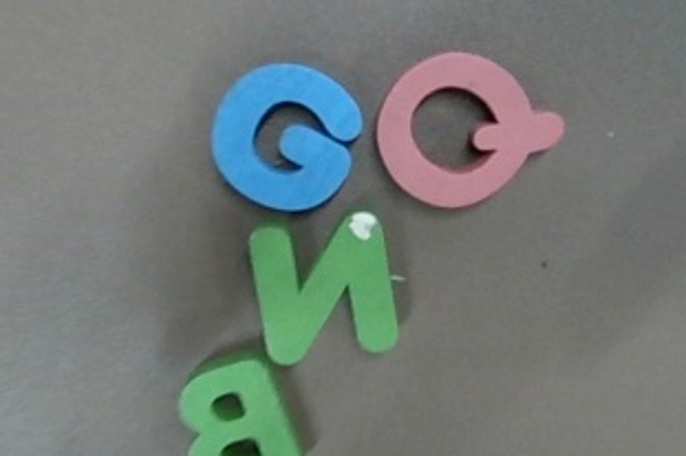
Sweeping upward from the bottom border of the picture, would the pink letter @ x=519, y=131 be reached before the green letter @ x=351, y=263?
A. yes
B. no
B.
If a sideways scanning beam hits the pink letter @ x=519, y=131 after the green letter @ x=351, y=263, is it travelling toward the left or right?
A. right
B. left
A.
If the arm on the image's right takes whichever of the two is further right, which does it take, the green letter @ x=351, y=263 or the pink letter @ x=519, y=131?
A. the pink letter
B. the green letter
A.
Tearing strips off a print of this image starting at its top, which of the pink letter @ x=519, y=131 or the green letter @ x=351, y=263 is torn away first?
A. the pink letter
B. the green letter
A.
